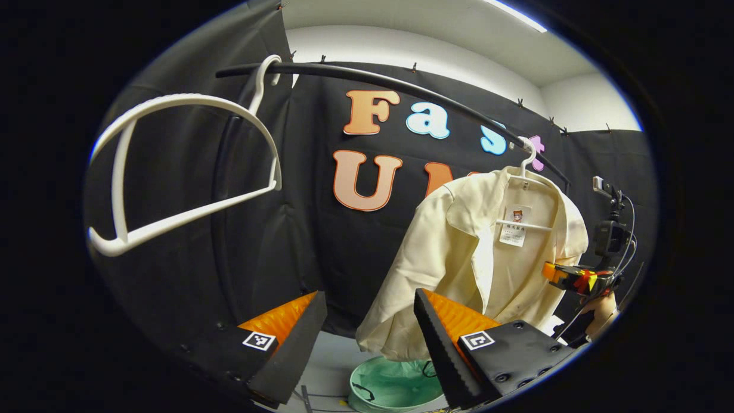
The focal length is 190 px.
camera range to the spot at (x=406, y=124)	0.86 metres
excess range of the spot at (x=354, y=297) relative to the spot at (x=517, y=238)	0.72 metres
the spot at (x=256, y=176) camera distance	0.67 metres
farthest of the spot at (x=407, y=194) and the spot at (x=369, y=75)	the spot at (x=407, y=194)
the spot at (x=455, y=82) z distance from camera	0.83 metres
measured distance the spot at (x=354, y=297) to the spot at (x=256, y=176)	0.89 metres
